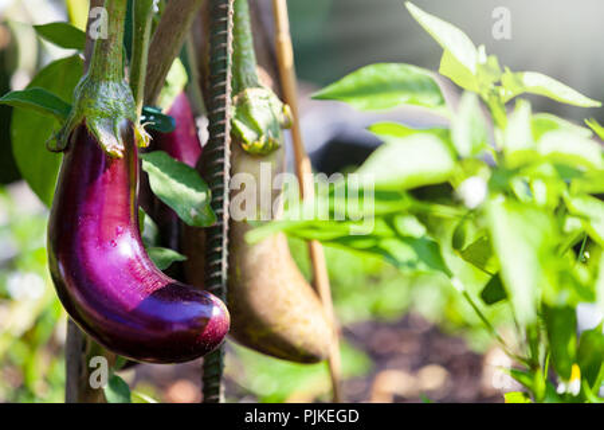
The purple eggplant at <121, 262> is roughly 5.6 cm across.
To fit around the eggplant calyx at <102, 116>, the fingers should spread 4.9 cm.
